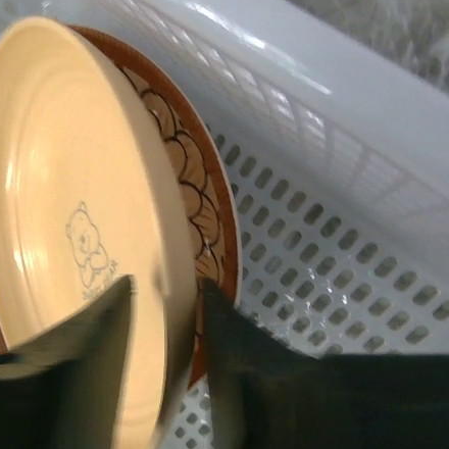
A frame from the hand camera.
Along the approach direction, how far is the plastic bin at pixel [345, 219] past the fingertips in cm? 3.8 cm
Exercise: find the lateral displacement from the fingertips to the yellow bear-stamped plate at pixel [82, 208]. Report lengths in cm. left: 4.4 cm
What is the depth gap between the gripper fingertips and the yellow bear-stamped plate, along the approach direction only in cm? 6.0 cm
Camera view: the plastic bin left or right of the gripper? right
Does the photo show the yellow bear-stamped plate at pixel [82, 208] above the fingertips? yes
